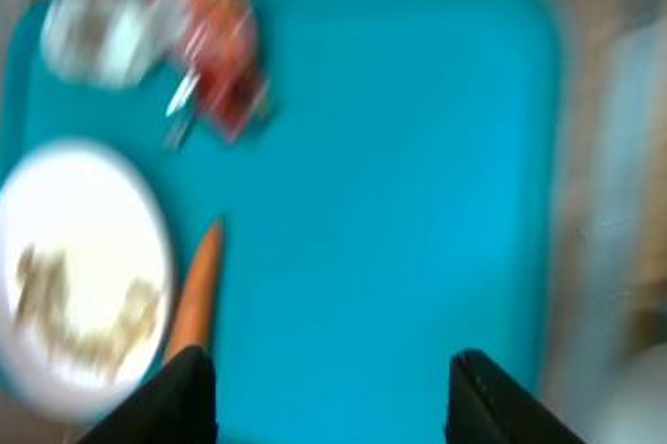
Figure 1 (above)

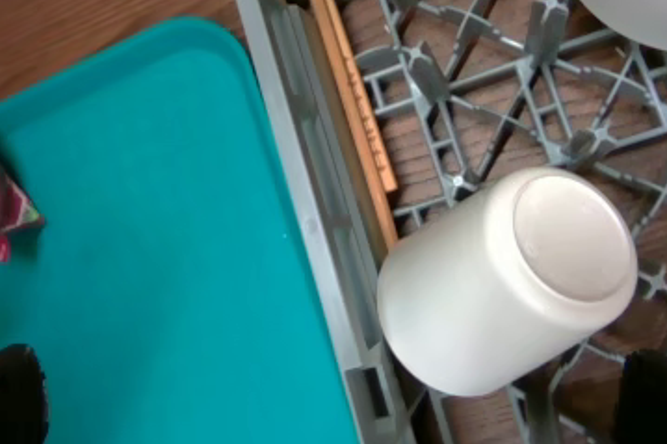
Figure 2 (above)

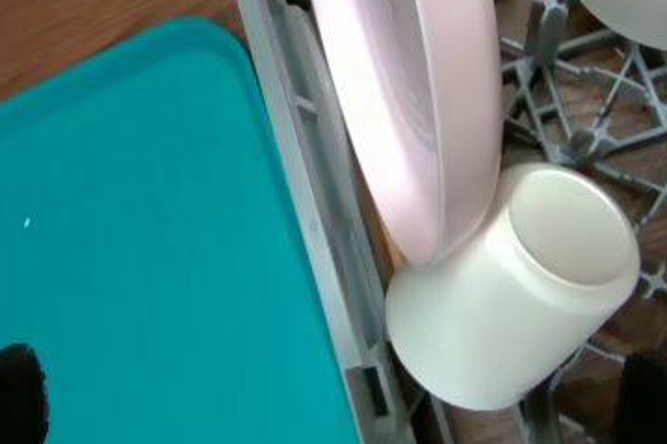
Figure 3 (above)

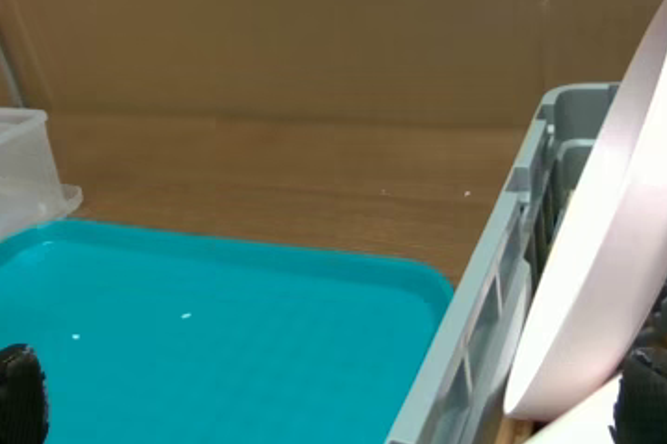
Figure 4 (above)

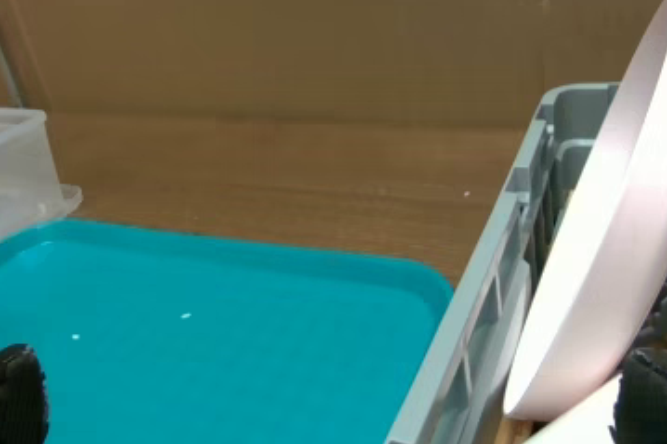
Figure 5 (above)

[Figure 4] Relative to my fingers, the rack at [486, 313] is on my right.
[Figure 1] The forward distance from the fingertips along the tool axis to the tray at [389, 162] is 246 mm.
